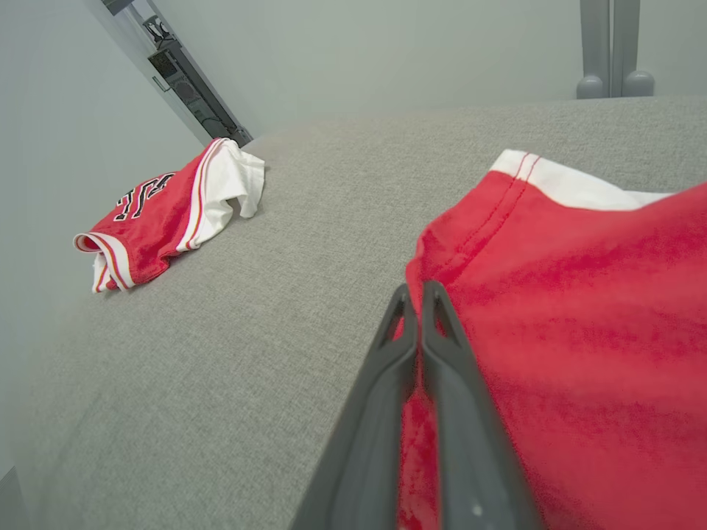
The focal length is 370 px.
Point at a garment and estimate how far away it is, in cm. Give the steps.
Location: (168, 216)
Endpoints: (94, 265), (259, 159)
Apparent span = sqrt((259 - 94)**2 + (265 - 159)**2) = 196 px
True span ~ 21.5 cm
Distance = focal length * true span / apparent span = 370 * 21.5 / 196 = 40.6 cm
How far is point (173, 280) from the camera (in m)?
0.33
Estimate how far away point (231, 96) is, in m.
1.03
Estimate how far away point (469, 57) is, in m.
0.62
